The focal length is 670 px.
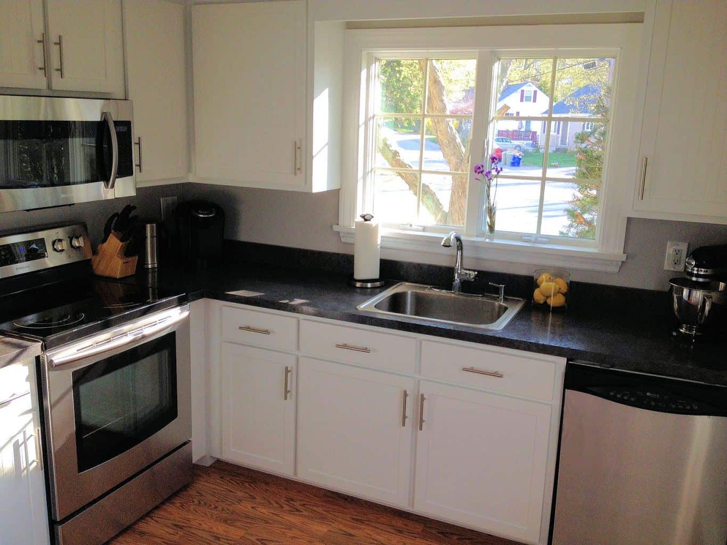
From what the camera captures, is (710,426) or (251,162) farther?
(251,162)

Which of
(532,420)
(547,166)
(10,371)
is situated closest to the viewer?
(10,371)

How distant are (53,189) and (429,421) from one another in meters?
1.61

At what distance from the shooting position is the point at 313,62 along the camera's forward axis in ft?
9.14

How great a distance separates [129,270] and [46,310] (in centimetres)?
56

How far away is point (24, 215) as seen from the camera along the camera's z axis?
2.68 meters

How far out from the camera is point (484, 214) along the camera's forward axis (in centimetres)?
296

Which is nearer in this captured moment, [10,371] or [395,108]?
[10,371]

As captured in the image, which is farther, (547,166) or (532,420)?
(547,166)

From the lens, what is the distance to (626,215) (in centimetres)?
241

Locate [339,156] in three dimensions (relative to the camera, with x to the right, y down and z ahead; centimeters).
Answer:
(-11, -54, 309)

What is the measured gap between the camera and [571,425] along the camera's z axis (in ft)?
7.54

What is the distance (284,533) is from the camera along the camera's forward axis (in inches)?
103

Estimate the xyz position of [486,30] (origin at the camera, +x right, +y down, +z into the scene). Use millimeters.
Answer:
(506, -996, 2750)

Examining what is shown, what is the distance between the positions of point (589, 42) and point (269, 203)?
162 centimetres

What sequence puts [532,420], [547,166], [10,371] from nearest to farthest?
1. [10,371]
2. [532,420]
3. [547,166]

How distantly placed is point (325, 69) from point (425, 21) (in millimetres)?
477

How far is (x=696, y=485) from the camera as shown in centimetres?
216

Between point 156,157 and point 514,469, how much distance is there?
6.44ft

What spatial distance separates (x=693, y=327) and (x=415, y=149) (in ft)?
4.53

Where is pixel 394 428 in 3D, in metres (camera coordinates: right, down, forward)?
(0.12, 0.61, 2.60)

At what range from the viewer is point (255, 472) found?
300cm

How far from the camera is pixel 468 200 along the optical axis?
296 cm
